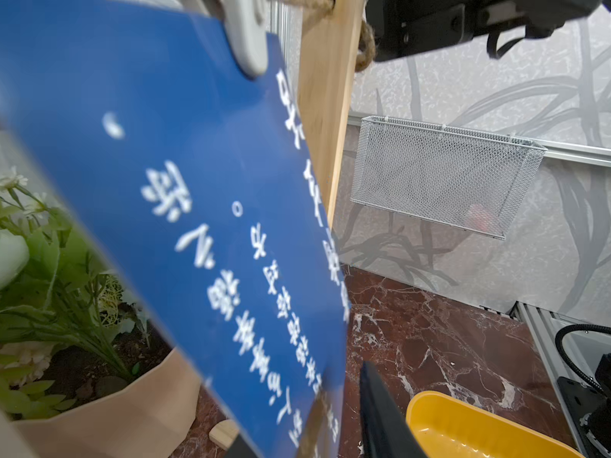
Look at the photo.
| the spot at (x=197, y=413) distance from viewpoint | 39.0 centimeters |
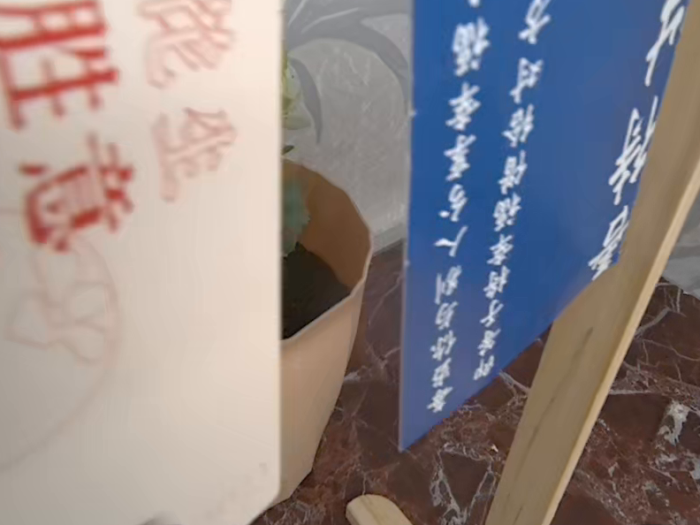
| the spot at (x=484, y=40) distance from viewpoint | 9.1 centimeters |
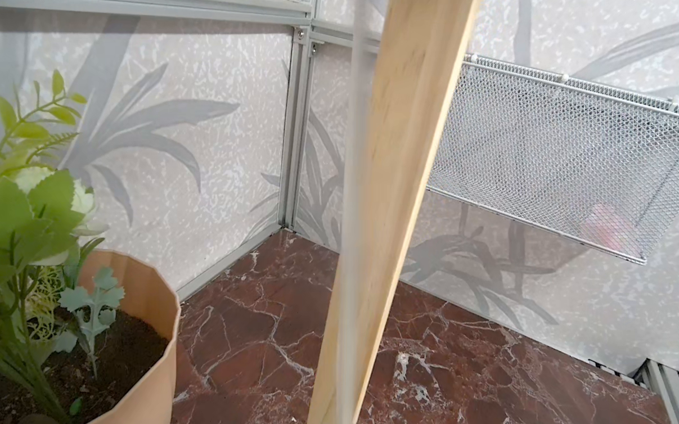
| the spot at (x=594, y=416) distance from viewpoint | 52.4 centimeters |
